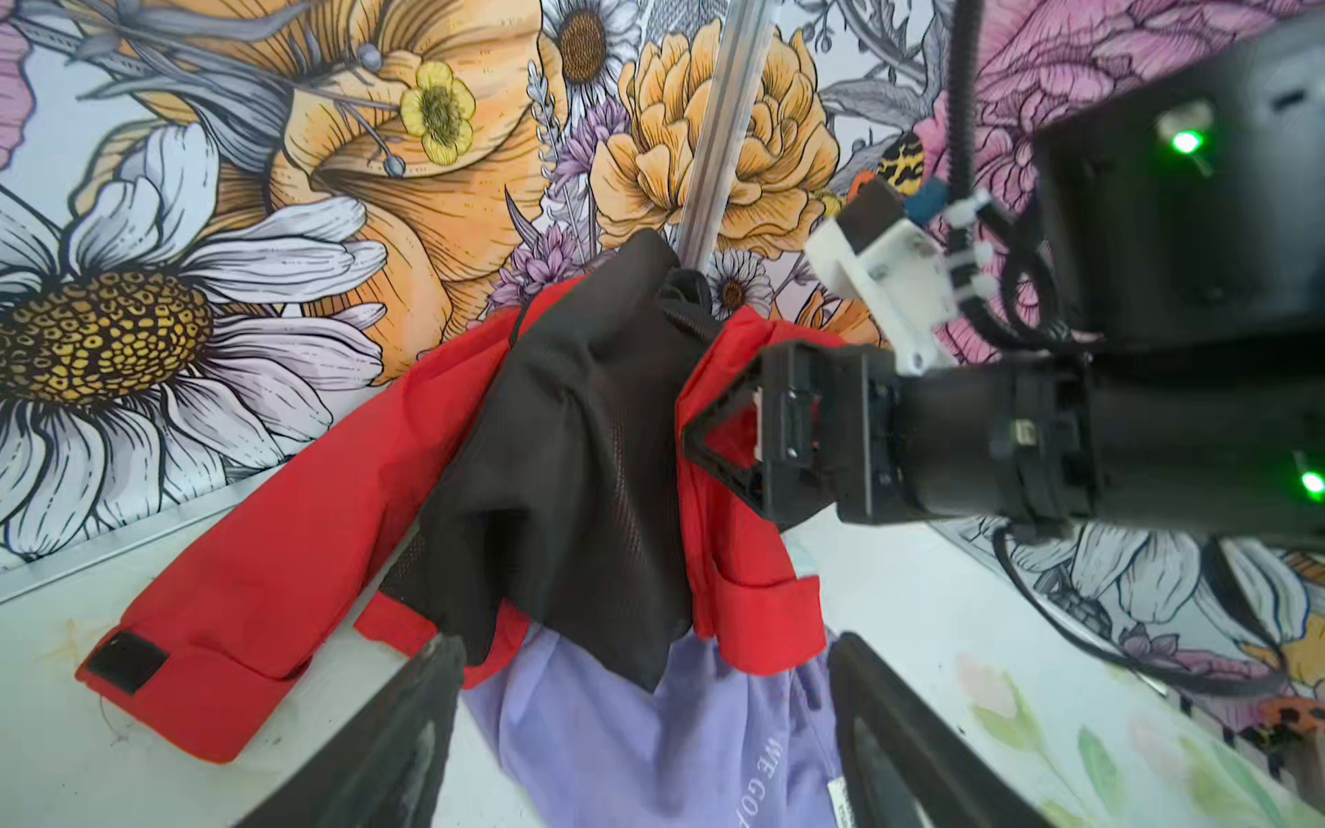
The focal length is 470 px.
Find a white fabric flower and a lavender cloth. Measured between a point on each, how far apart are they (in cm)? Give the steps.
White fabric flower: at (154, 383), depth ≈ 32.0 cm
Lavender cloth: at (715, 751), depth ≈ 26.6 cm
Offset in the image plane ≈ 42.7 cm
Depth offset = 32.0 - 26.6 = 5.4 cm
Distance = sqrt(offset in the image plane^2 + depth offset^2) = sqrt(42.7^2 + 5.4^2) = 43.0 cm
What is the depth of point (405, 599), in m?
0.286
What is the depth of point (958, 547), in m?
0.470
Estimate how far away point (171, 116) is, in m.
0.262
